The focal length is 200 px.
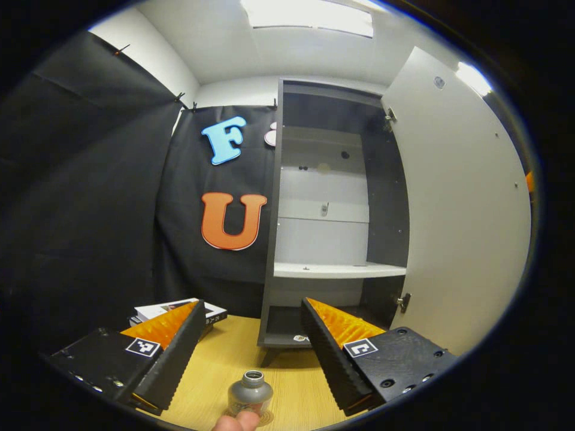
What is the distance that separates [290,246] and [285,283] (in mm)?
140

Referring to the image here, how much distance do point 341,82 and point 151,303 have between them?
2.304m

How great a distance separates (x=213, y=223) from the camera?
0.794 metres

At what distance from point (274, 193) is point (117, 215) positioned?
693 mm

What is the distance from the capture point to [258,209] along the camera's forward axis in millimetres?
827

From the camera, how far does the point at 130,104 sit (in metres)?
0.553

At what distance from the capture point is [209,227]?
78.7 cm

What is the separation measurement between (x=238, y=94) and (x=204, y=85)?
0.505 metres

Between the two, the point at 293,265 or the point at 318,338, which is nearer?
the point at 318,338

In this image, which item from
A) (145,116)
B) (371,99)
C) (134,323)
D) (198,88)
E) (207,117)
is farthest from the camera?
(198,88)

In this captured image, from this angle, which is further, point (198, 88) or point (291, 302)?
point (198, 88)

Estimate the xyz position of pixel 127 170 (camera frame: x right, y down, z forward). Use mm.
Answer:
(-700, -238, 609)

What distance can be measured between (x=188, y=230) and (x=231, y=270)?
0.917ft

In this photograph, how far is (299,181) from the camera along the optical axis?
68.6 centimetres

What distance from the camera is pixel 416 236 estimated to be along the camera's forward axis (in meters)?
0.380

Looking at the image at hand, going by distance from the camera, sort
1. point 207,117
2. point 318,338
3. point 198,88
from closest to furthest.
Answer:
point 318,338 → point 207,117 → point 198,88

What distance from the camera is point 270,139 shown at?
96.6 cm

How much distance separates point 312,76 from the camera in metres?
1.429

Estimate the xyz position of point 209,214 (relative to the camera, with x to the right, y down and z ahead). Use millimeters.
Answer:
(-345, -8, 805)

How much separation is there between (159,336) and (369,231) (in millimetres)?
701

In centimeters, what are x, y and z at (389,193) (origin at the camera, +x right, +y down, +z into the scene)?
(31.9, -7.8, 53.2)

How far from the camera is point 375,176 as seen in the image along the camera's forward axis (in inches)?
24.94
